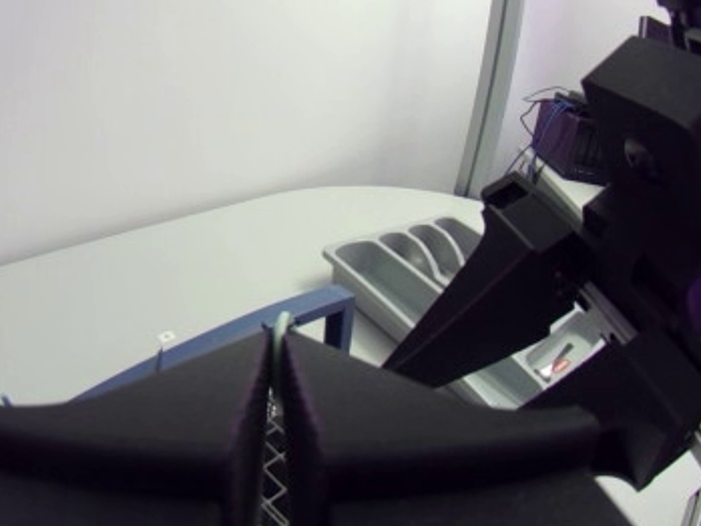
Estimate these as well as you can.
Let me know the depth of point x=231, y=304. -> roughly 582mm
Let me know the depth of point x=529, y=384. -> roughly 498mm
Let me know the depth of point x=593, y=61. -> roughly 1740mm
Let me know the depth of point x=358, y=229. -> roughly 813mm
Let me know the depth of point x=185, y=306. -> roughly 562mm
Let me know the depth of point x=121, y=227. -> roughly 696mm
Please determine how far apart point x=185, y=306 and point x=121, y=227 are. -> roughly 246mm
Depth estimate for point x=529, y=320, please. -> roughly 158mm
